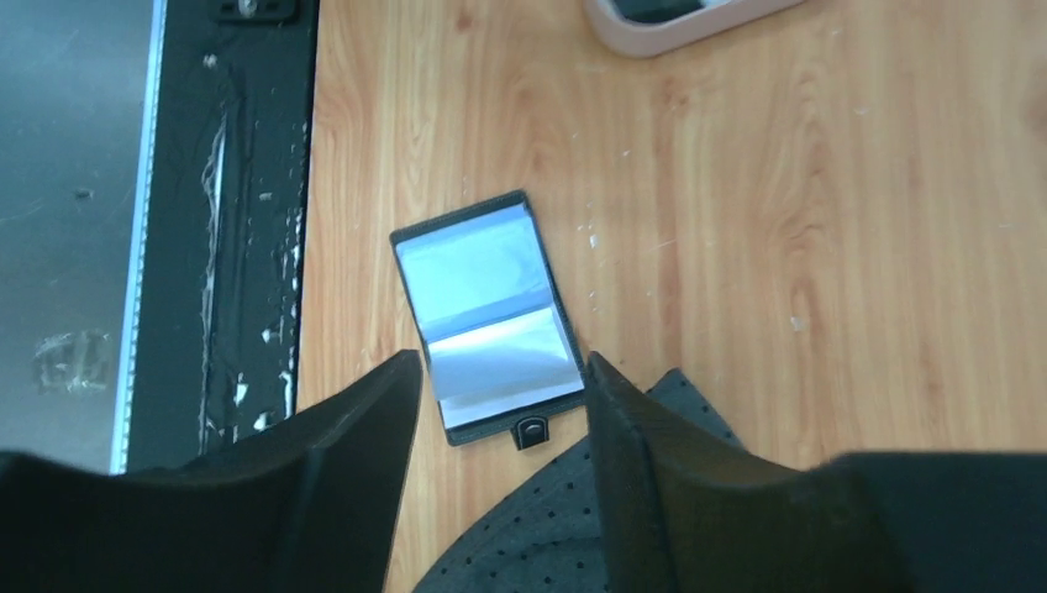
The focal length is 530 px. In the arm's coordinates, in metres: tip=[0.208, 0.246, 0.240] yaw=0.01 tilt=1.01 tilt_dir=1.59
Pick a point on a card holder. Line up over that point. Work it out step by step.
Card holder: pixel (499, 345)
Going straight down, the gripper lands at: (517, 367)
Offset right in the picture ≈ -0.012 m
Offset up in the picture ≈ 0.015 m
Picture right, in the arm's axes = (cos(yaw), sin(yaw)) = (cos(0.01), sin(0.01)) = (1.000, 0.010)
Picture up, in the arm's axes = (-sin(yaw), cos(yaw)) = (-0.010, 1.000)
Move = offset right × picture right + offset up × picture up = -0.012 × (1.000, 0.010) + 0.015 × (-0.010, 1.000) = (-0.012, 0.015) m
Goal = tip + move = (0.208, 0.246) + (-0.012, 0.015) = (0.196, 0.261) m
Length of the move = √((-0.012)² + 0.015²) = 0.019 m
Lined up before moving (within 0.02 m)? 0.019 < 0.02, so yes
